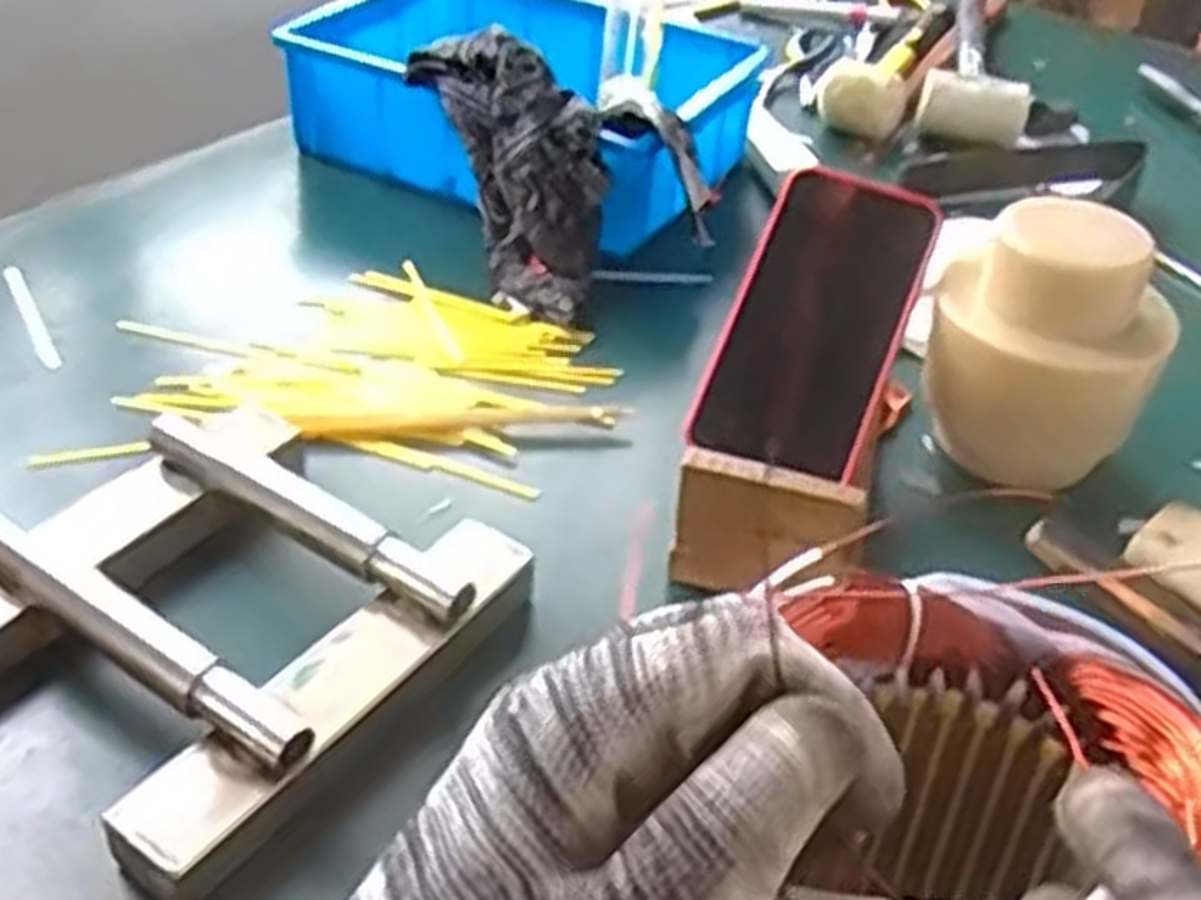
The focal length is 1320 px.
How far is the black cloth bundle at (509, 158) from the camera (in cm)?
79.1
